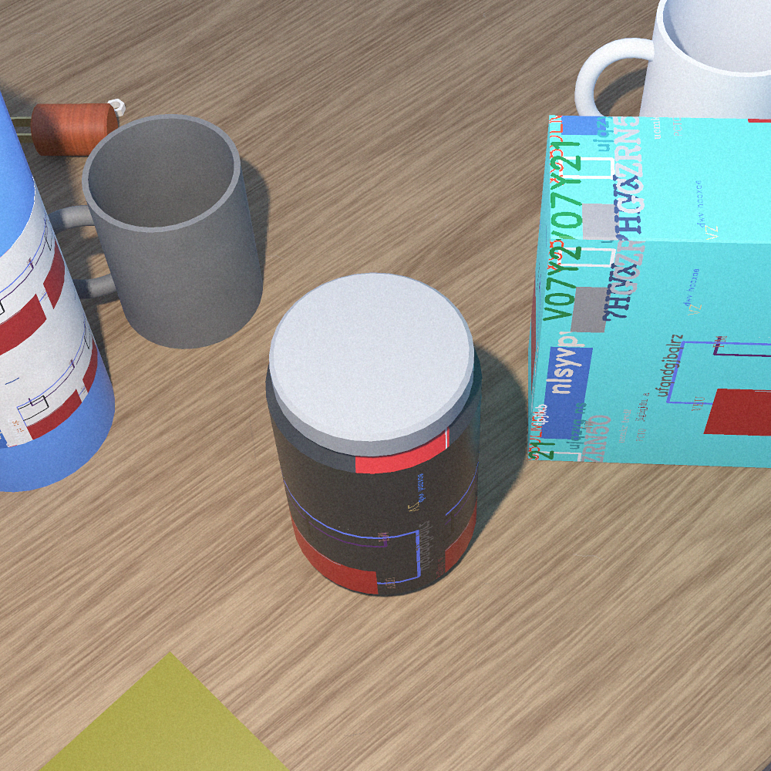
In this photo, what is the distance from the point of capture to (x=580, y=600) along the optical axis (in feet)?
1.94

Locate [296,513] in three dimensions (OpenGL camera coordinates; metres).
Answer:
(-0.038, -0.055, -0.569)

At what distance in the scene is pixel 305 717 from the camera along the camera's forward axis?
567 millimetres

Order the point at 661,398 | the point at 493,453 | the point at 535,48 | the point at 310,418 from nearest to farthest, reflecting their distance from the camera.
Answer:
the point at 310,418
the point at 661,398
the point at 493,453
the point at 535,48

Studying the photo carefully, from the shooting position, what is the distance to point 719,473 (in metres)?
0.62

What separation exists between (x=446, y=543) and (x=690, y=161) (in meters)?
0.19

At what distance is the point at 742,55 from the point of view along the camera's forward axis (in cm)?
71.6

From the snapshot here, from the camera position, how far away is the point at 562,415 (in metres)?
0.60

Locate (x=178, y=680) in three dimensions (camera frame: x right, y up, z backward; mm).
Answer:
(-90, -128, -576)

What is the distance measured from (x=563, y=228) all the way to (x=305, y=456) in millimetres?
130

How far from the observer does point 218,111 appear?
77.0 cm

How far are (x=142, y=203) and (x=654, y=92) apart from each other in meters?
0.27

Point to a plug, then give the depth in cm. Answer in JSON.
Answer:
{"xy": [67, 127], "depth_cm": 73.2}

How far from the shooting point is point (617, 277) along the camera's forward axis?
0.51m

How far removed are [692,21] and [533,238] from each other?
14.1cm

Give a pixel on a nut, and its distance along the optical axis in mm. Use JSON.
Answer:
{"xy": [119, 106], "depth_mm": 773}

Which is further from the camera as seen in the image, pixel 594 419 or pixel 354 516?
pixel 594 419

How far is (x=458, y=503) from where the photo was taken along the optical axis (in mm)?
553

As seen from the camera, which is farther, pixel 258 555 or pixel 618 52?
pixel 618 52
